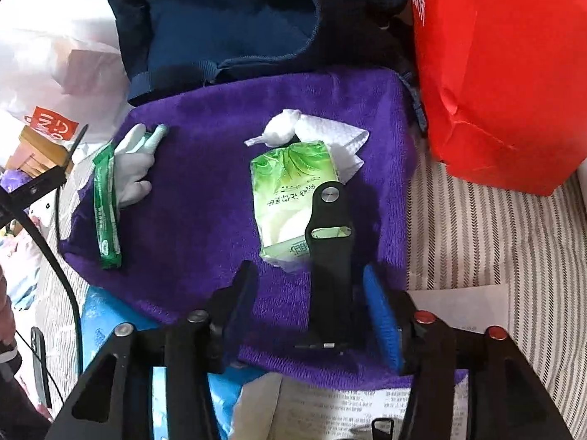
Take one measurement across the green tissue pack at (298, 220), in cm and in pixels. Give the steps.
True size ≈ 8.1 cm
Endpoints: (292, 144), (302, 268)
Apparent size = sqrt((302 - 292)^2 + (268 - 144)^2) = 124 px
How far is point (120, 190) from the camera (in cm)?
20.4
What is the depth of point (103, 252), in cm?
20.1
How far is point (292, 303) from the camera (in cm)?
14.9
